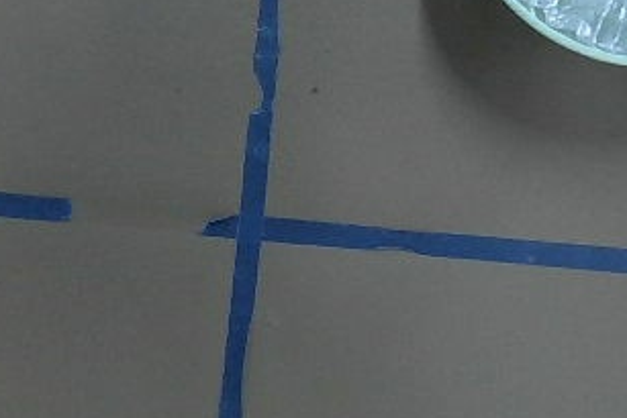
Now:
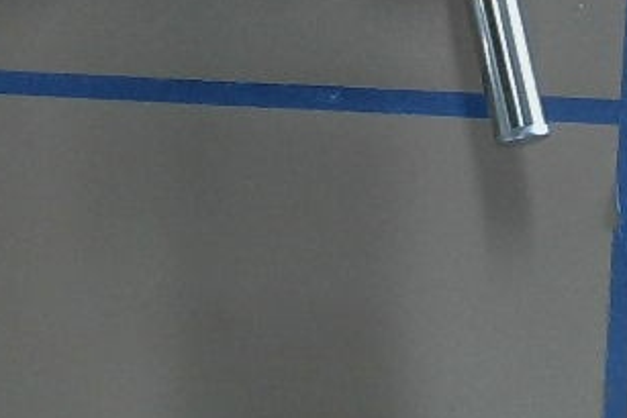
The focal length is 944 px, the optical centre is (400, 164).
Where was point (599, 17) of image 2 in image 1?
out of view
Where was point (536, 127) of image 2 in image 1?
out of view
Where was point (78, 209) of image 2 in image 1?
out of view
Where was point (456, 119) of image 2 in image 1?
out of view
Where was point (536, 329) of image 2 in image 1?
out of view
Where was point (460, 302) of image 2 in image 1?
out of view
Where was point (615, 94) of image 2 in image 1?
out of view
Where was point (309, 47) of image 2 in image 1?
out of view
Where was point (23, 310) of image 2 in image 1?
out of view
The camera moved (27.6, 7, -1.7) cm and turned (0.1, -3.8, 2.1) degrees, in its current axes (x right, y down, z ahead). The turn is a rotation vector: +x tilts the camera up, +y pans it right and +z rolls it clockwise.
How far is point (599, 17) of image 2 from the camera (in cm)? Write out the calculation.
Match in image 1: out of view, so can't triangulate
Depth ≈ 37.1 cm
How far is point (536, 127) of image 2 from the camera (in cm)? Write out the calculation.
Match in image 1: out of view, so can't triangulate
Depth ≈ 31.5 cm
